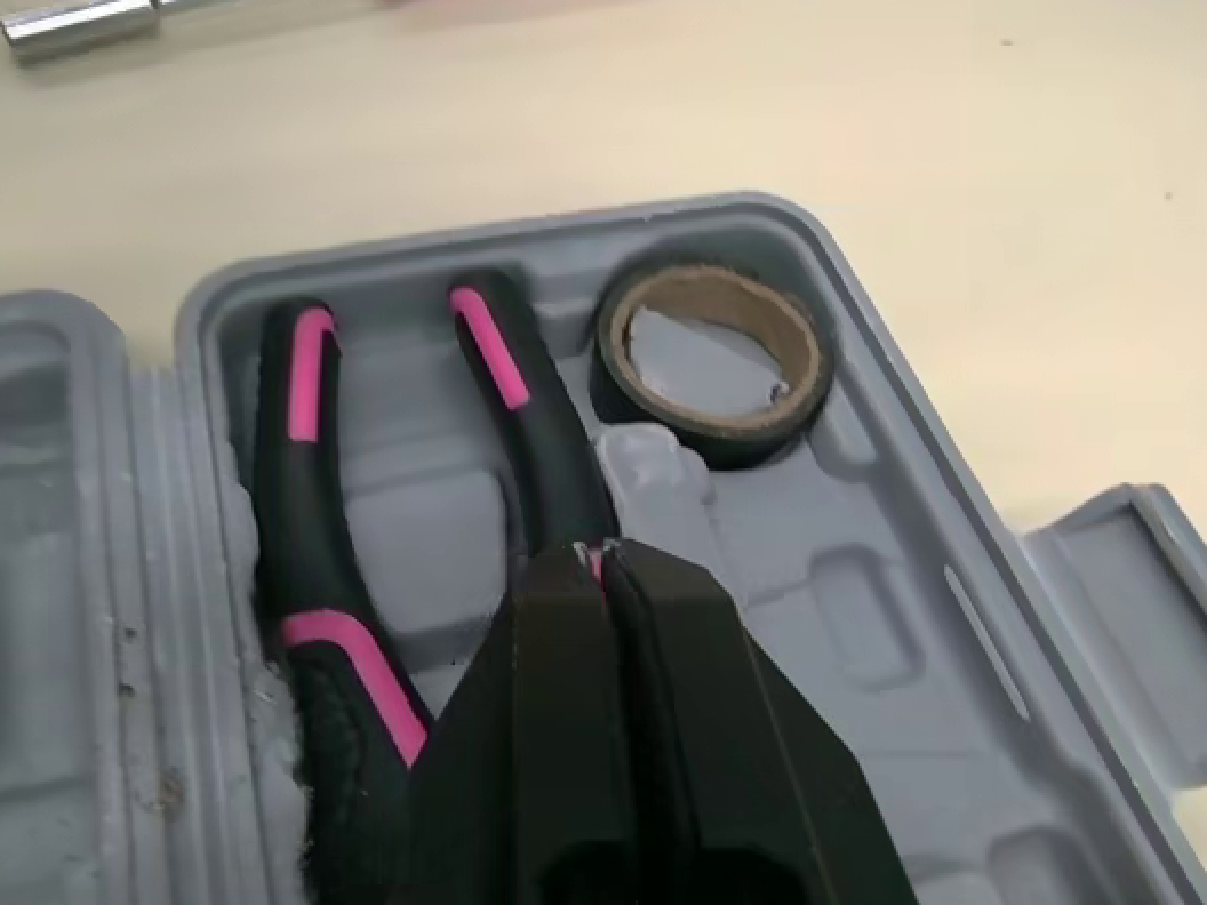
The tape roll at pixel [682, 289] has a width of 4.1 centimeters.
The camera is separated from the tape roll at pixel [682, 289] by 16.7 centimeters.
